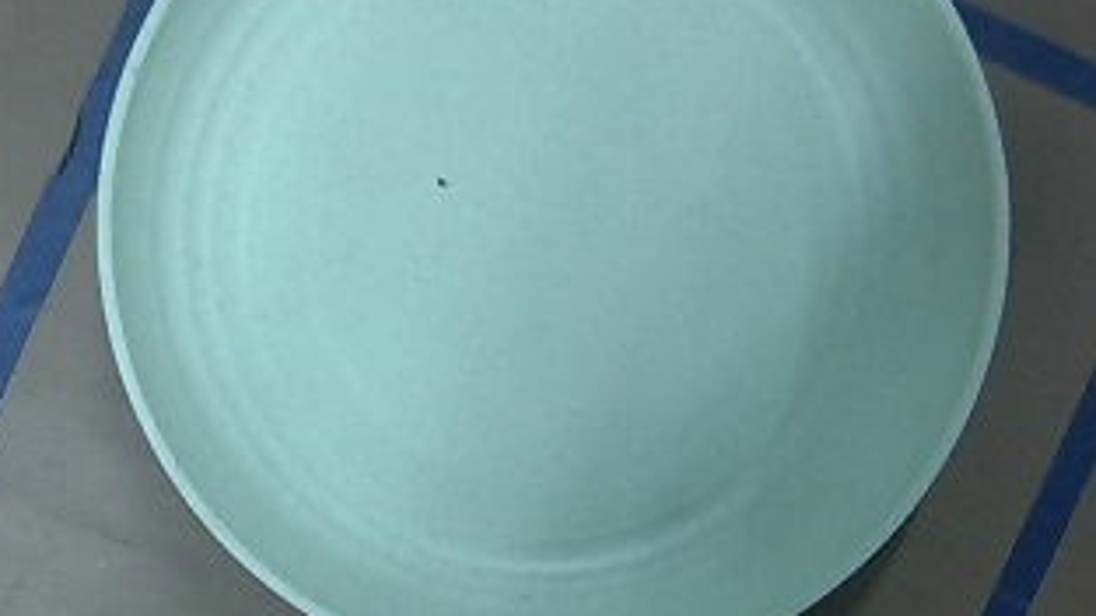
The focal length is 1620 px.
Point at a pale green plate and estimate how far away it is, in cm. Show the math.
Position in the image: (555, 204)
Edge pixels: (99, 225), (1006, 225)
Size in pixels = 1006 - 99 = 907 px
Actual size ≈ 20.0 cm
Distance = focal length × actual size / size in pixels = 1620 × 20.0 / 907 = 35.7 cm
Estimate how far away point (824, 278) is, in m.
0.38
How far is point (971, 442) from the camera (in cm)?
38.3
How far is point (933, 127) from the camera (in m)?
0.37
